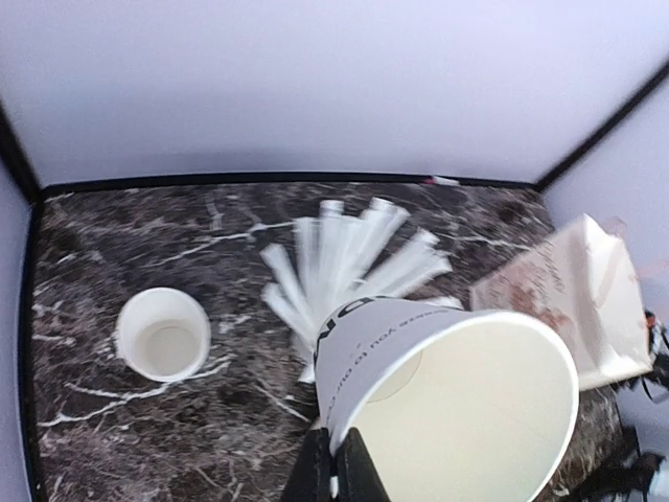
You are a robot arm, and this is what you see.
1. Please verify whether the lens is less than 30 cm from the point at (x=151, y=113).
no
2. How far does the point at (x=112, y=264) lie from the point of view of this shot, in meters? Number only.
0.45
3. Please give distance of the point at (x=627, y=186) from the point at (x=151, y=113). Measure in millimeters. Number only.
1009
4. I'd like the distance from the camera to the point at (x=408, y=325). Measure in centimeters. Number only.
10
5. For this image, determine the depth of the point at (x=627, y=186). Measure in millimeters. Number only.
654
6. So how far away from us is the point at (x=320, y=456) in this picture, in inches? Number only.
3
